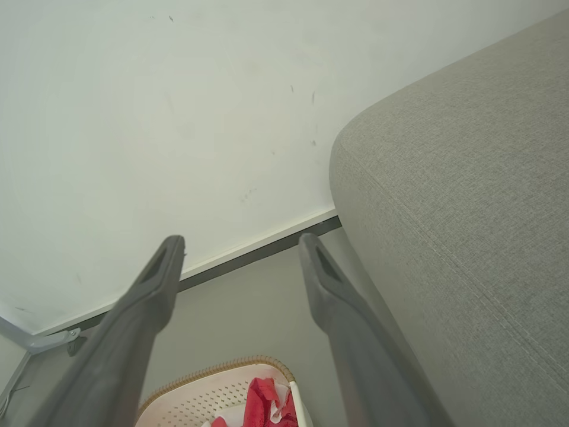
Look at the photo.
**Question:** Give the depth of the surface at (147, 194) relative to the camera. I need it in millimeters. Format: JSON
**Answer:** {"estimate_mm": 664}

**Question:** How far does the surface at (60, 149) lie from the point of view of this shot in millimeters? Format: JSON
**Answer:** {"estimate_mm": 582}

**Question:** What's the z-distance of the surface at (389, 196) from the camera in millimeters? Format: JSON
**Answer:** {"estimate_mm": 340}

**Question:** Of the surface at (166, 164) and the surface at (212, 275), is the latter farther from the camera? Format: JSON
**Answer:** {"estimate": true}

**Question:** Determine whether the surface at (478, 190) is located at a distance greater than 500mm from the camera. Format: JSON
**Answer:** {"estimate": false}

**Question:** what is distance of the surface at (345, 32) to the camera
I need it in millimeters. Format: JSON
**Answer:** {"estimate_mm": 561}

